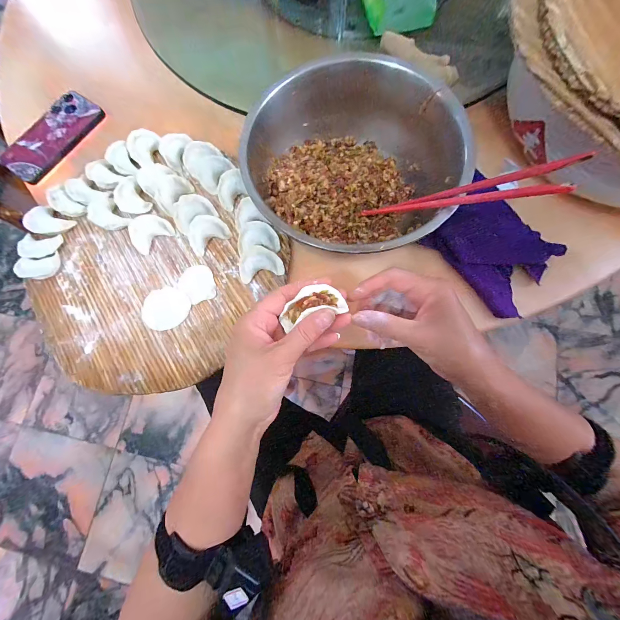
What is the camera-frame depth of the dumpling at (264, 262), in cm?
34.0
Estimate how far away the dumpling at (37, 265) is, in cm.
35.6
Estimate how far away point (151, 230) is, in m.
0.348
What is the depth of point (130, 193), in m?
0.363
